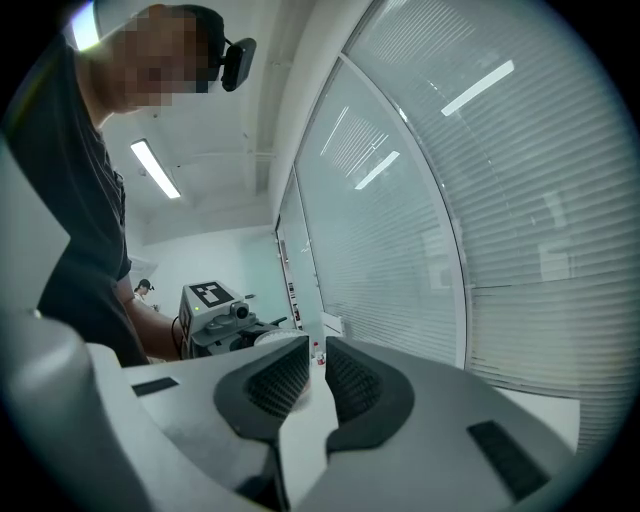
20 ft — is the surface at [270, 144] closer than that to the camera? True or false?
true

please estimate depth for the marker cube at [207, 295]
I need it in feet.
0.6 ft

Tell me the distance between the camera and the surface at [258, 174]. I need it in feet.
9.4 ft

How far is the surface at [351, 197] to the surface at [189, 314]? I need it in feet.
2.5 ft

